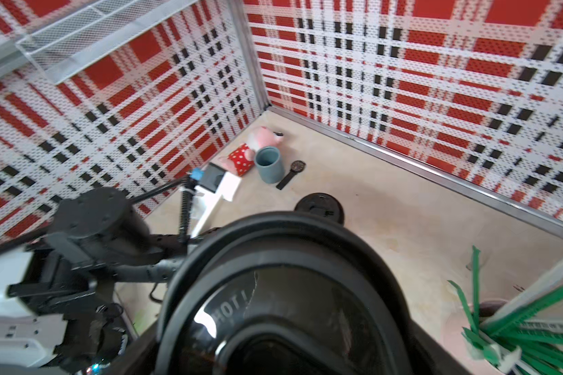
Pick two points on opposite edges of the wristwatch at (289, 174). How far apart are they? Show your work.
Actual size ≈ 11.2 cm
Edges: (276, 188), (303, 161)
Apparent size = √((303 − 276)² + (188 − 161)²) = 38 px
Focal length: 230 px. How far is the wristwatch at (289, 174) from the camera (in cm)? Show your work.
Distance from the camera = focal length × actual size / apparent size = 230 × 11.2 / 38 = 67.8 cm
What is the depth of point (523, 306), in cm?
30.3
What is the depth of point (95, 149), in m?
0.59
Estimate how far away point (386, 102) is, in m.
0.60
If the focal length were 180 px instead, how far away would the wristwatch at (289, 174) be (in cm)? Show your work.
Distance from the camera = focal length × actual size / apparent size = 180 × 11.2 / 38 = 53.1 cm
